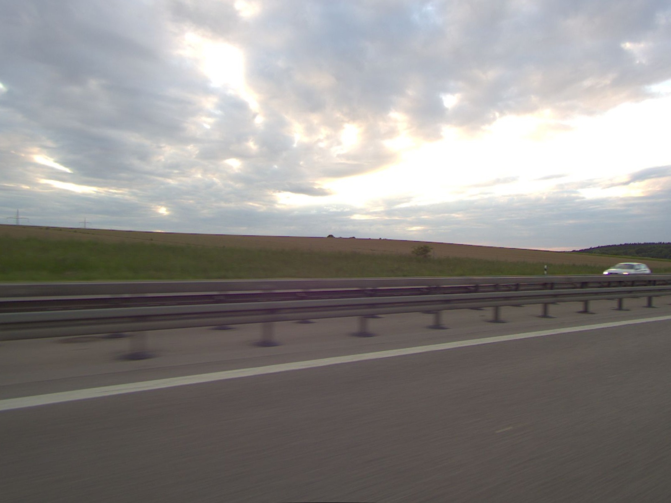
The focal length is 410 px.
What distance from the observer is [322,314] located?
23.3 feet

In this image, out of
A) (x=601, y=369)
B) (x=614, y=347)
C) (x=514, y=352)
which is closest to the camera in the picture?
(x=601, y=369)

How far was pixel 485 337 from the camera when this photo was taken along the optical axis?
7.60 metres

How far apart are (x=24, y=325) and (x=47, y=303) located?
281cm

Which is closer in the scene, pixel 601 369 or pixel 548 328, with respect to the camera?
pixel 601 369

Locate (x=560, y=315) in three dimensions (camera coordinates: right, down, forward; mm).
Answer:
(6174, 1677, 11390)

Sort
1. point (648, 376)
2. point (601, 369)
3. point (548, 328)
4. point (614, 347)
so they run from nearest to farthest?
point (648, 376), point (601, 369), point (614, 347), point (548, 328)

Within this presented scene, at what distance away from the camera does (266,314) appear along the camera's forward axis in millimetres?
6588

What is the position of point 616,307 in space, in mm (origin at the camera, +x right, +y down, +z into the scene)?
(8965, 1703, 13249)

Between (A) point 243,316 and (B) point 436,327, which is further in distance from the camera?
(B) point 436,327

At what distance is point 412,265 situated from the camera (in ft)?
111

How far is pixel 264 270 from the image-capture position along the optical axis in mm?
26247

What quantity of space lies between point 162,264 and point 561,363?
22.1 metres

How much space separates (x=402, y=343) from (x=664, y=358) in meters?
3.90

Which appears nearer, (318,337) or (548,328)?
(318,337)

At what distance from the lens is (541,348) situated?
22.1ft

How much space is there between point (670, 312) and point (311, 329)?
10776 millimetres

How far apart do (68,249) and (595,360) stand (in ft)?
91.5

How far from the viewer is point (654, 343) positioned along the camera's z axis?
747cm

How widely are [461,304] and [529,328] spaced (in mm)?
1480

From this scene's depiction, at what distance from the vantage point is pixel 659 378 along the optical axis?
530 cm

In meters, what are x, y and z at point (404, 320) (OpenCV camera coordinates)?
(1.68, 1.63, 10.15)

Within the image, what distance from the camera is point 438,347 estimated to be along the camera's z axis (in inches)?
262
